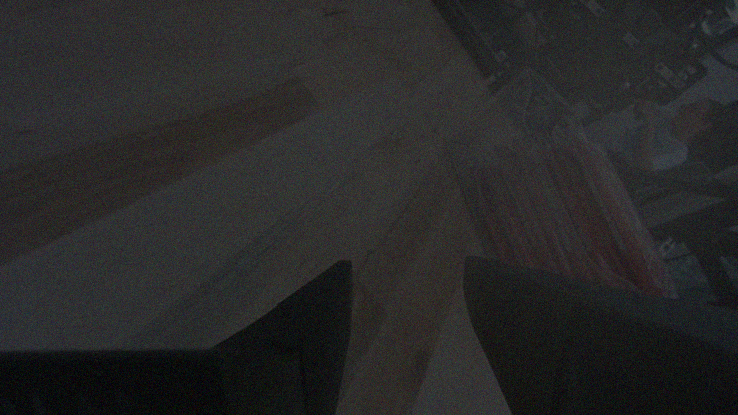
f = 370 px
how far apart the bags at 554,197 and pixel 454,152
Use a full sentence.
The Euclidean distance from the bags at 554,197 to pixel 454,152 measures 11.1cm.
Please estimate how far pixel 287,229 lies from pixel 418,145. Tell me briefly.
The distance from pixel 287,229 to pixel 418,145 is 18.9cm.
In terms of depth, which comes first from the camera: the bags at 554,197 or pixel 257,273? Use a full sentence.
Of the bags at 554,197 and pixel 257,273, the one in front from the camera's view is pixel 257,273.
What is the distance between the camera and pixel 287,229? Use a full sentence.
Relative to the camera, pixel 287,229 sits at a depth of 19.4cm.
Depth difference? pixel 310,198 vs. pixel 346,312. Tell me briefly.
With pixel 346,312 set to zero depth, pixel 310,198 sits at 12.4cm.
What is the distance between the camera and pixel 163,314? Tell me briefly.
Along the camera's viewing axis, pixel 163,314 is 13.6cm out.
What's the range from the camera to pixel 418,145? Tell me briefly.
The estimated depth of pixel 418,145 from the camera is 34.7cm.
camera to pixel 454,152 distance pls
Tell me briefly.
From the lens, pixel 454,152 is about 40.6cm away.
